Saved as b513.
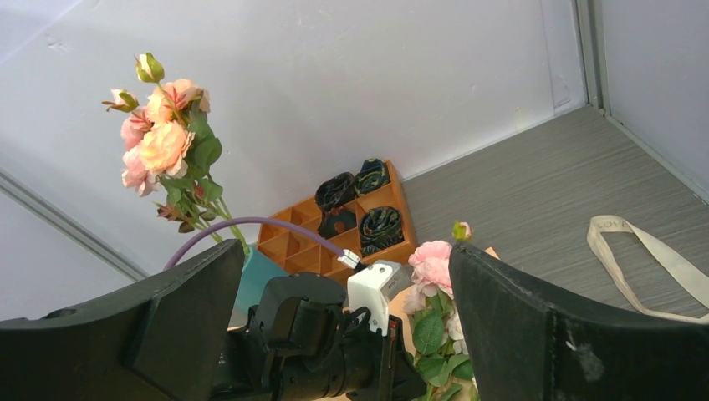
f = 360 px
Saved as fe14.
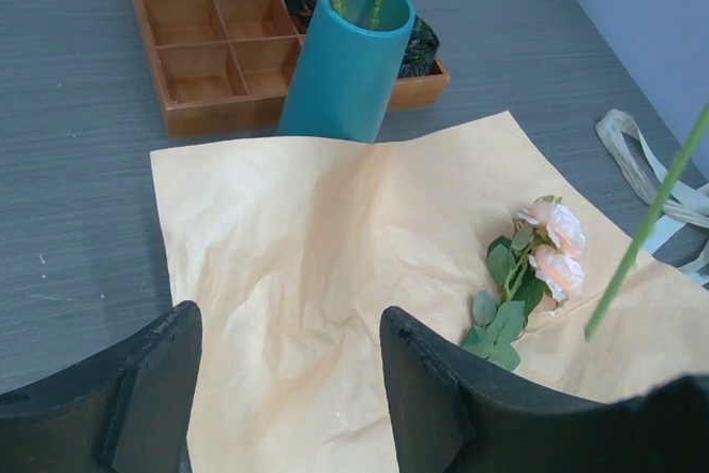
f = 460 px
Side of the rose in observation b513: left.
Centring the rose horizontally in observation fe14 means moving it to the left.
